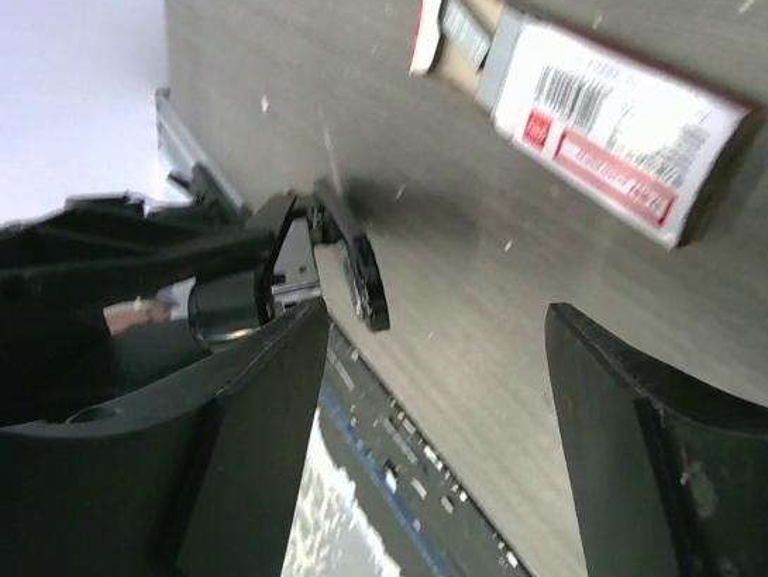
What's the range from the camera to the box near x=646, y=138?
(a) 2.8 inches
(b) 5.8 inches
b
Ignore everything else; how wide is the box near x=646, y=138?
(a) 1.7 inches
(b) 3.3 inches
a
